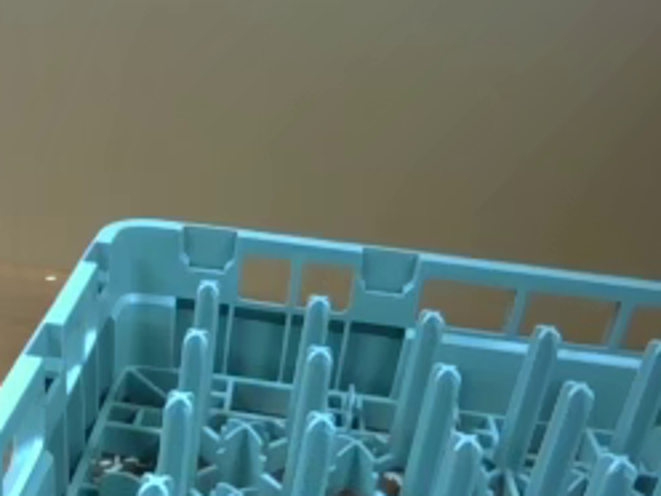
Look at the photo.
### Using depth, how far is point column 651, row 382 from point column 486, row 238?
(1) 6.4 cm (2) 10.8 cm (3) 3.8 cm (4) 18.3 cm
(4)

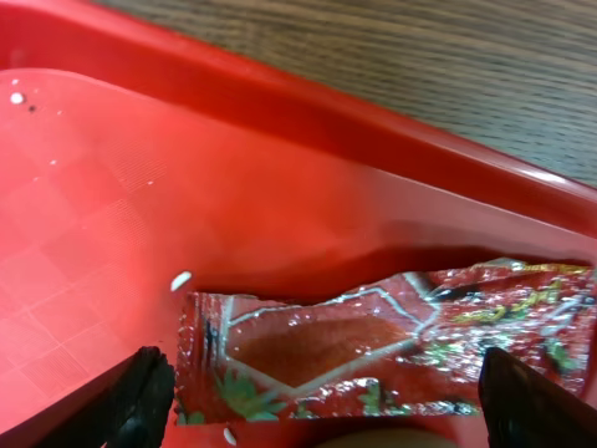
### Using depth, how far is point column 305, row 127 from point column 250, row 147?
1.5 cm

